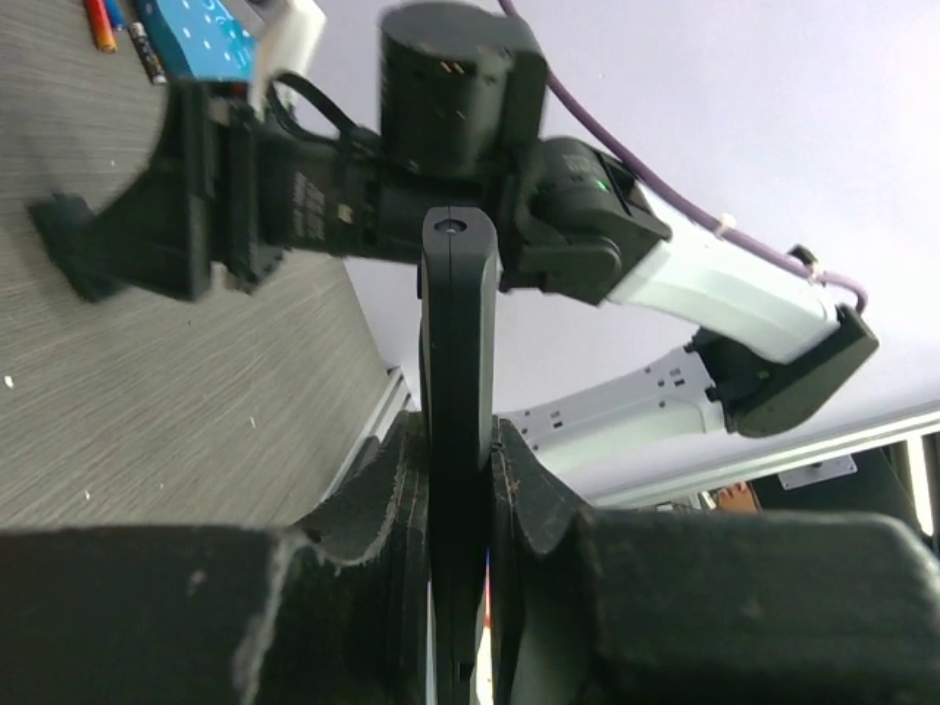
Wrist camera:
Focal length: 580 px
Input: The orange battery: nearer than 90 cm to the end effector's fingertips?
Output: yes
